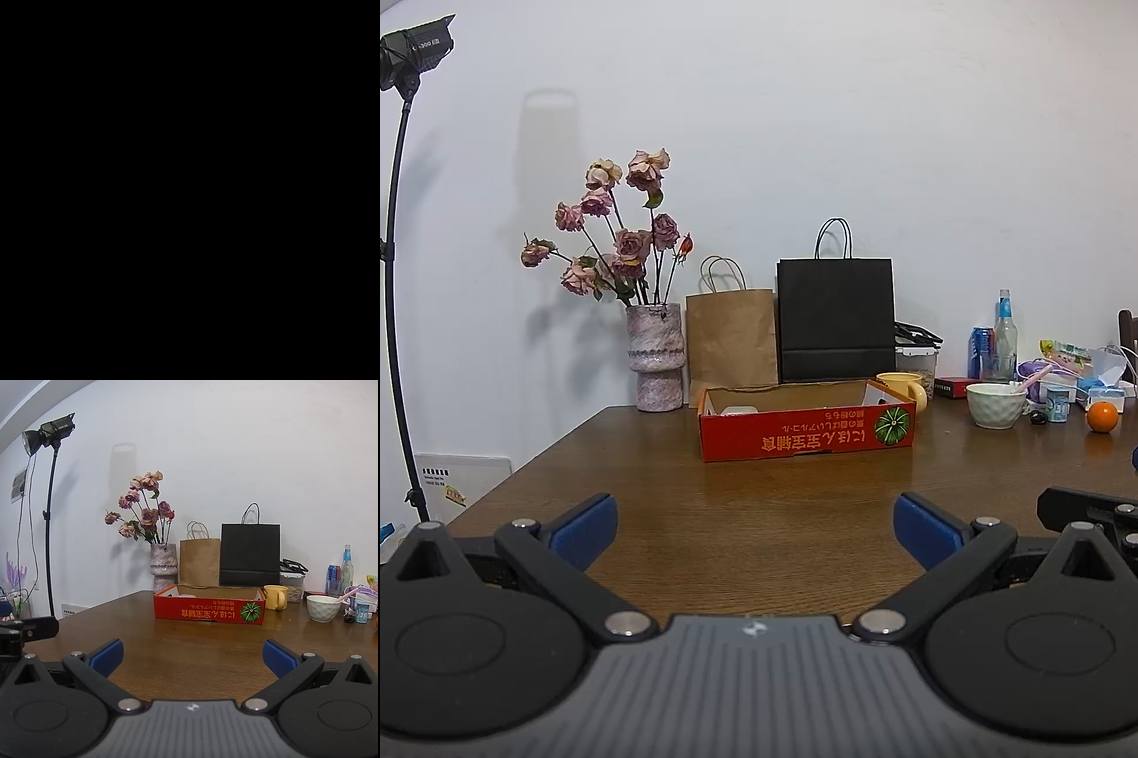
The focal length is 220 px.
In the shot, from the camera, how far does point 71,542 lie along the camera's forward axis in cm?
135.1

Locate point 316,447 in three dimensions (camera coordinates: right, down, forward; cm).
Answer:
(62.9, -62.9, 82.4)

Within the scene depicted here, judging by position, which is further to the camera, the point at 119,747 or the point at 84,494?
the point at 84,494

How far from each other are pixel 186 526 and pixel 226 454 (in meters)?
0.430

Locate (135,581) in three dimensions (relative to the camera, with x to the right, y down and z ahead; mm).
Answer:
(-303, 67, 1201)

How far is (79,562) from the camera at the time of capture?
1338 millimetres

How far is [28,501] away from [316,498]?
2.212 meters

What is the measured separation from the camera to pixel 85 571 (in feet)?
4.346

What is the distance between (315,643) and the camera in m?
0.422

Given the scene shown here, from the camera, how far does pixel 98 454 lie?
123.7 cm

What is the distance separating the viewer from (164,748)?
0.035 metres

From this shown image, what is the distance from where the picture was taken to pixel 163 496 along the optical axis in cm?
110.4

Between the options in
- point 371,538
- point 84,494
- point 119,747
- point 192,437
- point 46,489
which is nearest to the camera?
point 119,747

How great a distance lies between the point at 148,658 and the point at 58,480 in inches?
64.55

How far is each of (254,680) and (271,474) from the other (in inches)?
36.65

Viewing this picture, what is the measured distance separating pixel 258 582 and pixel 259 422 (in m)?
0.838

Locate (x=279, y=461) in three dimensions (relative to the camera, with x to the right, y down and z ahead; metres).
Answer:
(0.431, -0.533, 0.899)

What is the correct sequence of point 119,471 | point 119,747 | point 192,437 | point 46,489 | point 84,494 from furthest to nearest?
1. point 46,489
2. point 84,494
3. point 119,471
4. point 192,437
5. point 119,747

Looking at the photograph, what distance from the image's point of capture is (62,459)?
1.359m

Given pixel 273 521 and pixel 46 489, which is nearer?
pixel 273 521

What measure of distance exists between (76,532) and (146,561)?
59.6 cm

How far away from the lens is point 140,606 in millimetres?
798

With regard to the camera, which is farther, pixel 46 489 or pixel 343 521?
pixel 46 489
